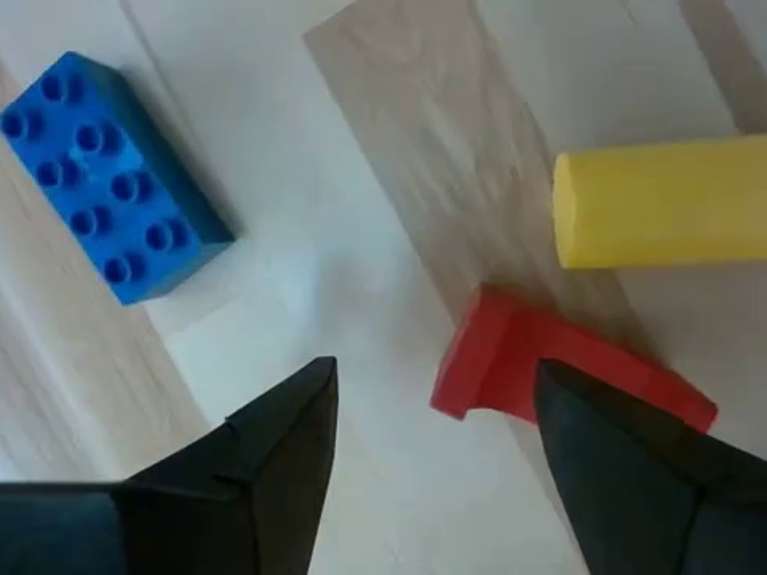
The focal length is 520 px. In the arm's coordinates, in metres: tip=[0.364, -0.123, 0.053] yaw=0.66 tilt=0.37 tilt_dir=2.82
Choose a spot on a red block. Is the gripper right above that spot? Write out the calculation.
Red block: pixel (515, 355)
Where the gripper would land: (451, 367)
Error right in the picture ≈ 0.015 m
Error up in the picture ≈ 0.003 m
Picture right, in the arm's axes = (cos(yaw), sin(yaw)) = (cos(0.66), sin(0.66)) = (0.790, 0.613)
Picture up, in the arm's axes = (-sin(yaw), cos(yaw)) = (-0.613, 0.790)
Move = error right × picture right + error up × picture up = 0.015 × (0.790, 0.613) + 0.003 × (-0.613, 0.790) = (0.010, 0.012) m
Target = tip + move = (0.364, -0.123) + (0.010, 0.012) = (0.374, -0.111) m
Distance to move = √(0.010² + 0.012²) = 0.016 m
Lined up (within 0.02 m)? 0.016 < 0.02, so yes
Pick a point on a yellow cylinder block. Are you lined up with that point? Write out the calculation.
Yellow cylinder block: pixel (707, 198)
Where the gripper would land: (451, 367)
Error right in the picture ≈ 0.056 m
Error up in the picture ≈ 0.039 m
Picture right, in the arm's axes = (cos(yaw), sin(yaw)) = (cos(0.66), sin(0.66)) = (0.790, 0.613)
Picture up, in the arm's axes = (-sin(yaw), cos(yaw)) = (-0.613, 0.790)
Move = error right × picture right + error up × picture up = 0.056 × (0.790, 0.613) + 0.039 × (-0.613, 0.790) = (0.020, 0.065) m
Target = tip + move = (0.364, -0.123) + (0.020, 0.065) = (0.384, -0.058) m
Distance to move = √(0.020² + 0.065²) = 0.068 m
Lined up (within 0.02 m)? 0.068 ≥ 0.02, so no
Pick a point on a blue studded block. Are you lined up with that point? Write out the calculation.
Blue studded block: pixel (114, 176)
Where the gripper would land: (451, 367)
Error right in the picture ≈ -0.090 m
Error up in the picture ≈ 0.050 m
Picture right, in the arm's axes = (cos(yaw), sin(yaw)) = (cos(0.66), sin(0.66)) = (0.790, 0.613)
Picture up, in the arm's axes = (-sin(yaw), cos(yaw)) = (-0.613, 0.790)
Move = error right × picture right + error up × picture up = -0.090 × (0.790, 0.613) + 0.050 × (-0.613, 0.790) = (-0.102, -0.016) m
Target = tip + move = (0.364, -0.123) + (-0.102, -0.016) = (0.262, -0.139) m
Distance to move = √((-0.102)² + (-0.016)²) = 0.103 m
Lined up (within 0.02 m)? 0.103 ≥ 0.02, so no
